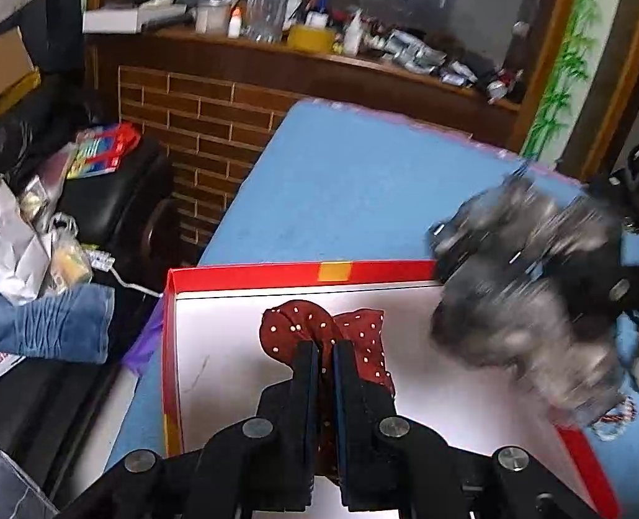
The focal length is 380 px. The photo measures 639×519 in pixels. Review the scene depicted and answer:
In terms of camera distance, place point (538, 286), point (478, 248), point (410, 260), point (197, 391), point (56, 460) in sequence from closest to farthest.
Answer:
point (538, 286), point (478, 248), point (197, 391), point (410, 260), point (56, 460)

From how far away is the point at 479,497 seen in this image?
65mm

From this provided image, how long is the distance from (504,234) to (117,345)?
820 millimetres

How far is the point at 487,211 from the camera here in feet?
0.480

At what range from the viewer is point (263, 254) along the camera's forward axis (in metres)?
0.341

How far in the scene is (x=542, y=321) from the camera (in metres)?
0.107

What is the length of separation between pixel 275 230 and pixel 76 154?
76.4 cm

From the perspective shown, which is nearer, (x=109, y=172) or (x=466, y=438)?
(x=466, y=438)

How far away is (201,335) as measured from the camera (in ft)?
0.806

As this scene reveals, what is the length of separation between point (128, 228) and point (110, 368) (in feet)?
1.097

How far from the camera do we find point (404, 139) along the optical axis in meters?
0.634

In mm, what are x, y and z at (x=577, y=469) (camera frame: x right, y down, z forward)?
(192, 159, 205)

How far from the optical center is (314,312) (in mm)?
143

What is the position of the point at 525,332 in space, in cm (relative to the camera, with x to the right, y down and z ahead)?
(6.5, 2.3, 10.7)

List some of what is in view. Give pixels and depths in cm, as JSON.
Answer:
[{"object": "red-rimmed tray", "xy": [267, 270], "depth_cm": 27.6}]

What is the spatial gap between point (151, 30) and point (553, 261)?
1008 mm

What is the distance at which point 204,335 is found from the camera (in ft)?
0.807

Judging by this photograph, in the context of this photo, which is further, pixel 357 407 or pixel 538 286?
pixel 538 286
